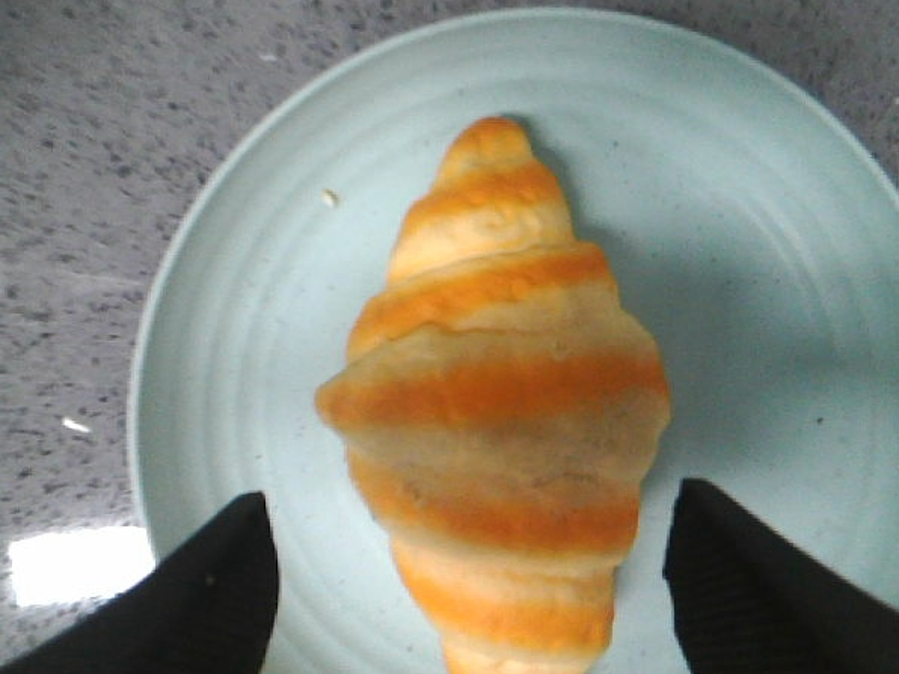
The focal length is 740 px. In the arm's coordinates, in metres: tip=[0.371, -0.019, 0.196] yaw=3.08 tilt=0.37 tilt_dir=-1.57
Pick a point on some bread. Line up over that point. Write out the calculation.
Bread: pixel (495, 406)
Going straight down, the gripper lands at: (483, 489)
Error right in the image ~ 0.003 m
Error up in the image ~ 0.018 m
Image right, in the arm's axes = (cos(yaw), sin(yaw)) = (cos(3.08), sin(3.08)) = (-0.998, 0.062)
Image up, in the arm's axes = (-sin(yaw), cos(yaw)) = (-0.062, -0.998)
Move = error right * image right + error up * image up = 0.003 * (-0.998, 0.062) + 0.018 * (-0.062, -0.998) = (-0.004, -0.018) m
New position = tip + move = (0.371, -0.019) + (-0.004, -0.018) = (0.367, -0.037) m
Length of the move = sqrt((-0.004)**2 + (-0.018)**2) = 0.018 m
Lined up before the move (within 0.02 m)? 0.018 < 0.02, so yes
